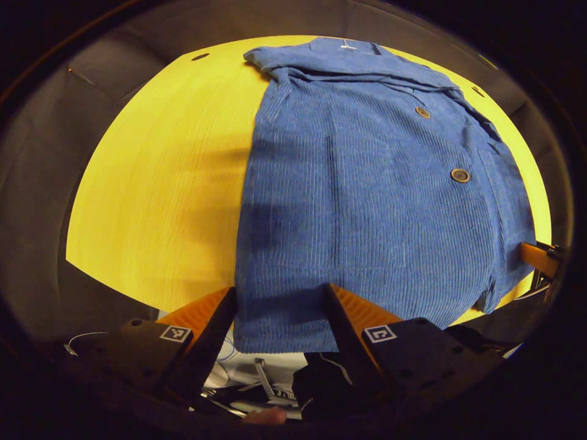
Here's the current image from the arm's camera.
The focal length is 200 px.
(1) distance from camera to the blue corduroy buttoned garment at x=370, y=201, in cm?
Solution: About 16.1cm
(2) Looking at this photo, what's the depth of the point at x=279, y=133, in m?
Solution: About 0.180m
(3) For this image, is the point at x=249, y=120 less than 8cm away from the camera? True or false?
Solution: False
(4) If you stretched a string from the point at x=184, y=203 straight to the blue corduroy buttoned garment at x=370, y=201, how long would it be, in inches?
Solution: About 7.1in
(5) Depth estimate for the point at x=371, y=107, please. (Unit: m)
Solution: About 0.185m
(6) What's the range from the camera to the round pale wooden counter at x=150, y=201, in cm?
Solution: About 18.4cm
